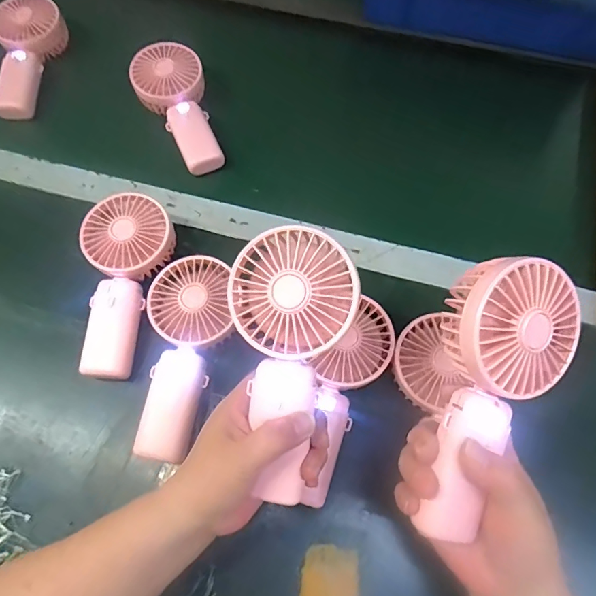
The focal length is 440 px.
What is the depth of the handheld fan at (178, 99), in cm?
54.0
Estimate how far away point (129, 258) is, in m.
0.406
